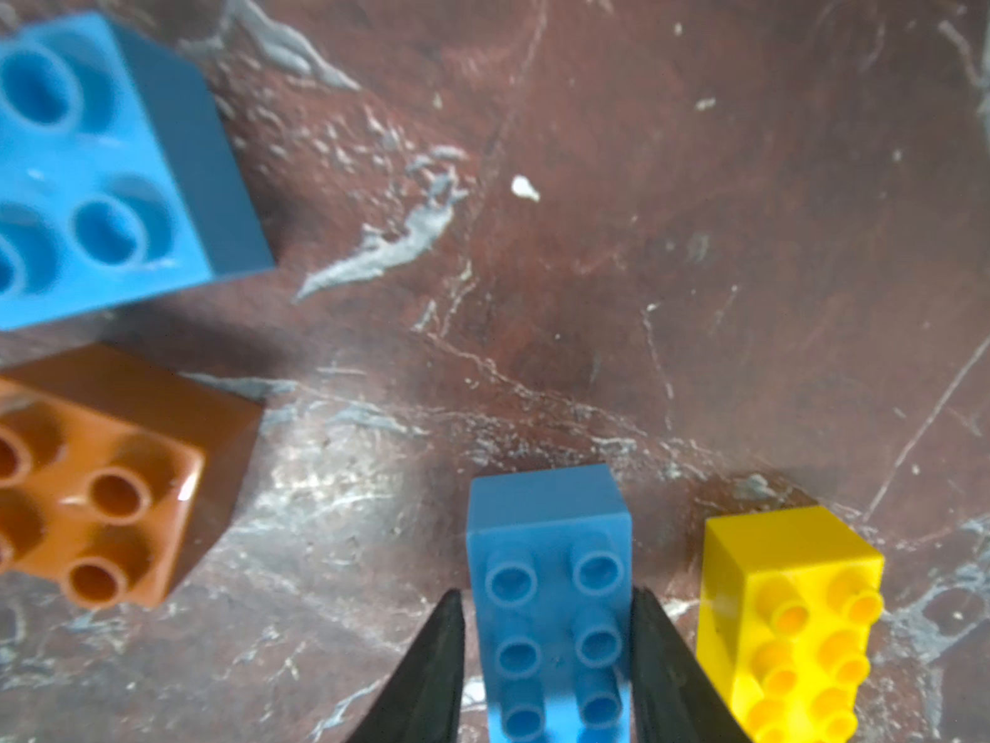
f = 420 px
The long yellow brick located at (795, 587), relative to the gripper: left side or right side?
right
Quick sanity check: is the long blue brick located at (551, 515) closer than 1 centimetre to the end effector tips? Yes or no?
no
